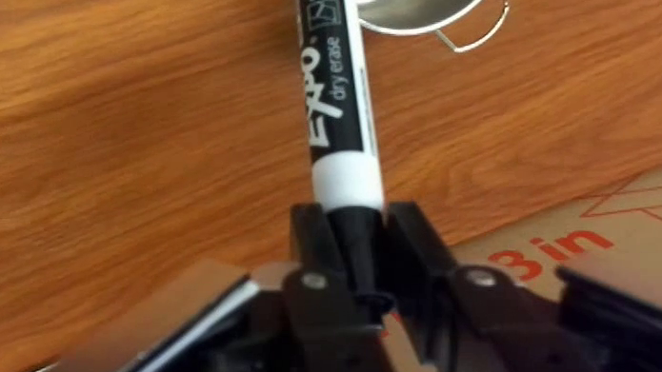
In terms of distance from the camera, does the spot at <202, 294> exceed the spot at <39, 189>?
(a) No
(b) Yes
a
In terms of distance from the camera, does the spot at <638, 180> exceed the spot at <176, 255>?
(a) Yes
(b) No
a
In terms of distance from the camera, does the spot at <626, 312> exceed the spot at <448, 102>?
(a) Yes
(b) No
b
What is the distance between the camera and the spot at <275, 72>?
(a) 1.41 metres
(b) 0.70 metres
(c) 2.84 metres
(d) 0.35 metres
d
Give me the direct distance from the spot at <626, 312> to the spot at <202, 294>.
(a) 0.04 metres
(b) 0.07 metres
b
If you measured straight from the spot at <176, 255> to the spot at <448, 102> with a ruler, what would you get?
(a) 0.17 metres
(b) 0.35 metres
a
